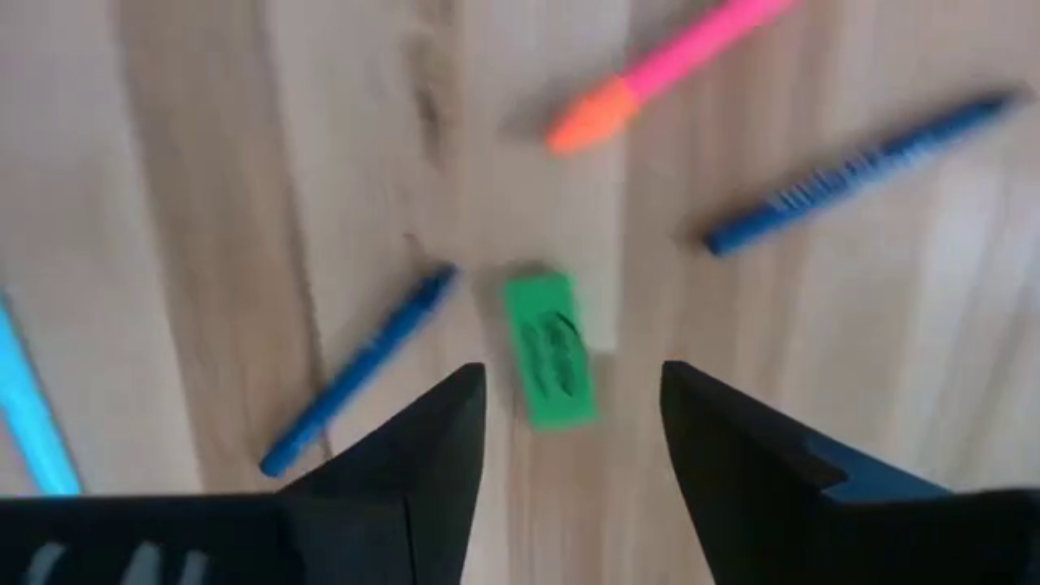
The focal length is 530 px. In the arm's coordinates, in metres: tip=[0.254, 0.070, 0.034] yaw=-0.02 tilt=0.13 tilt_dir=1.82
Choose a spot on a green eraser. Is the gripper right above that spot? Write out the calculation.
Green eraser: pixel (540, 294)
Where the gripper would land: (571, 322)
Gap right in the image ≈ -0.009 m
Gap up in the image ≈ 0.008 m
Image right, in the arm's axes = (cos(yaw), sin(yaw)) = (cos(-0.02), sin(-0.02)) = (1.000, -0.020)
Image up, in the arm's axes = (-sin(yaw), cos(yaw)) = (0.020, 1.000)
Move = gap right × image right + gap up × image up = -0.009 × (1.000, -0.020) + 0.008 × (0.020, 1.000) = (-0.009, 0.008) m
New position = tip + move = (0.254, 0.070) + (-0.009, 0.008) = (0.245, 0.078) m
Length of the move = √((-0.009)² + 0.008²) = 0.012 m
Lined up (within 0.02 m)? 0.012 < 0.02, so yes
